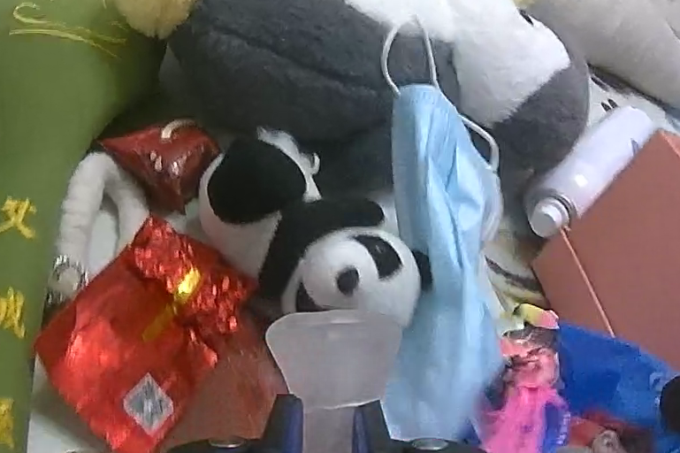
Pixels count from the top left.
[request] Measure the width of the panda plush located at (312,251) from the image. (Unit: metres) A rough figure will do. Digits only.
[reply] 0.05
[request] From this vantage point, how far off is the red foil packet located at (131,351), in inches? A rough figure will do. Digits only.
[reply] 9
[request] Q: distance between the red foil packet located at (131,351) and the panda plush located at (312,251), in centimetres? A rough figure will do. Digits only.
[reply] 8
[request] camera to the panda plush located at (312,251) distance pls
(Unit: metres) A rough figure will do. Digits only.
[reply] 0.25
